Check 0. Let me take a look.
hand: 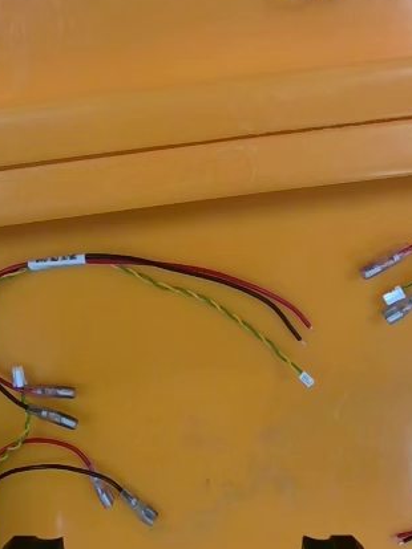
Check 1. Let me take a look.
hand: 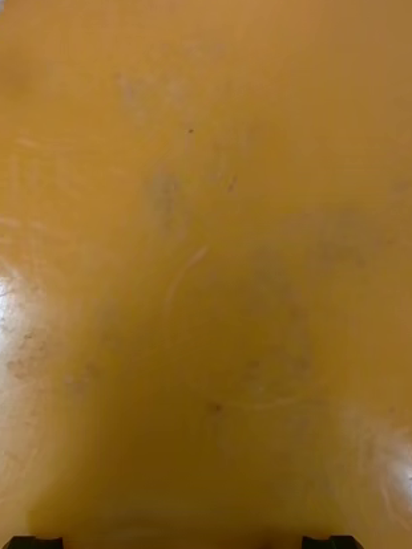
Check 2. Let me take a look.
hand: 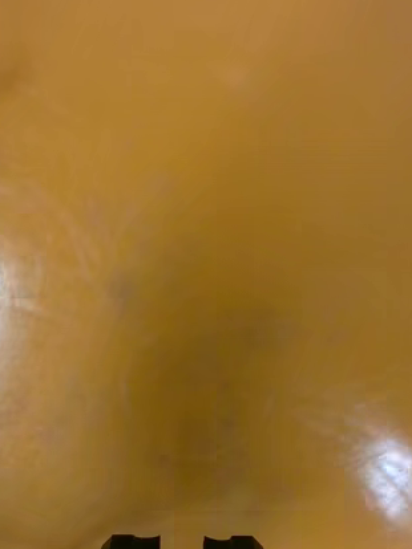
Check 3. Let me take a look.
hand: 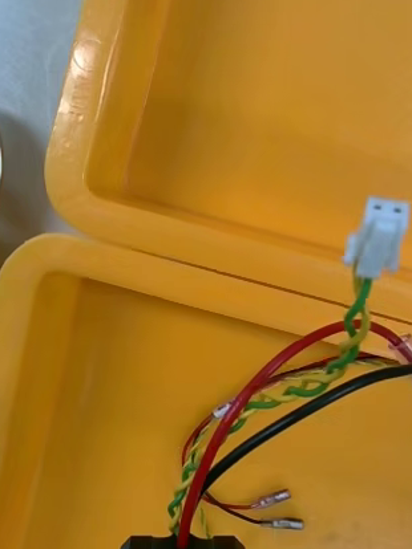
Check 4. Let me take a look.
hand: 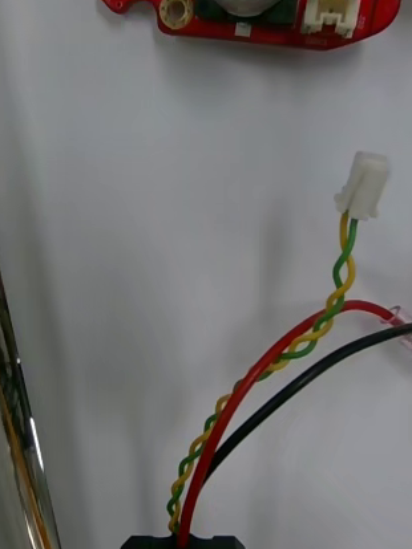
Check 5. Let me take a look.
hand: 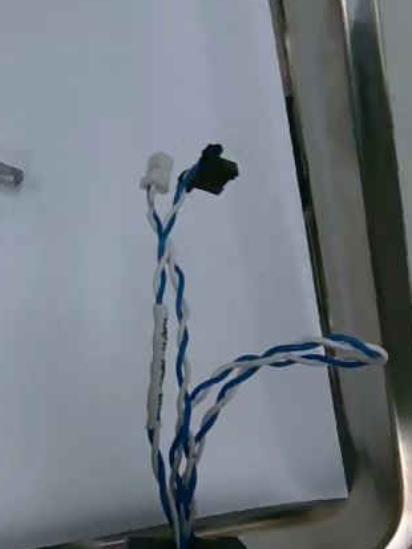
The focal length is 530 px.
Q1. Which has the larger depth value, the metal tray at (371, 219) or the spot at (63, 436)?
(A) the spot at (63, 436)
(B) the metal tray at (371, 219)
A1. A

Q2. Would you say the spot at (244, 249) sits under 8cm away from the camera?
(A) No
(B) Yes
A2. A

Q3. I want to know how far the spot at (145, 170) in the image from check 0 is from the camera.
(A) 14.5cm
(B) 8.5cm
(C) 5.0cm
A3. A

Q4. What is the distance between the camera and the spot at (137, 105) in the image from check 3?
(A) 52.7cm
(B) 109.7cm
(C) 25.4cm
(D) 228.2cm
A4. C

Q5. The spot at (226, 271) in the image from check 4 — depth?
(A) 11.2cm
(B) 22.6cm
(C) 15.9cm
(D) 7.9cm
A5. A

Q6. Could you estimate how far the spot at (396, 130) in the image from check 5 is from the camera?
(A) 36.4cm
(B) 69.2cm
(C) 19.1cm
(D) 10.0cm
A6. C

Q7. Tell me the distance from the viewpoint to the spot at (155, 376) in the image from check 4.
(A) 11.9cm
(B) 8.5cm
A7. A

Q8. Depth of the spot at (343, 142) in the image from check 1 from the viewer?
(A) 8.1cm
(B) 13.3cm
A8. A

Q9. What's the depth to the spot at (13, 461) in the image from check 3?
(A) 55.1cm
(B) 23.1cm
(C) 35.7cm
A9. B

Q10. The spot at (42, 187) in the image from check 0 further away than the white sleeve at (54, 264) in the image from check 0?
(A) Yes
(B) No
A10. B

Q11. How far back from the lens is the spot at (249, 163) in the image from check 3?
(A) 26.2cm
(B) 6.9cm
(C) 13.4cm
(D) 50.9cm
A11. A

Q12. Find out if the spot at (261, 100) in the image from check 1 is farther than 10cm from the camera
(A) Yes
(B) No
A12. B

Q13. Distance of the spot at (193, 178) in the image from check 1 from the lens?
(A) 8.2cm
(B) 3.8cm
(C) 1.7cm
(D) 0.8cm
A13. A

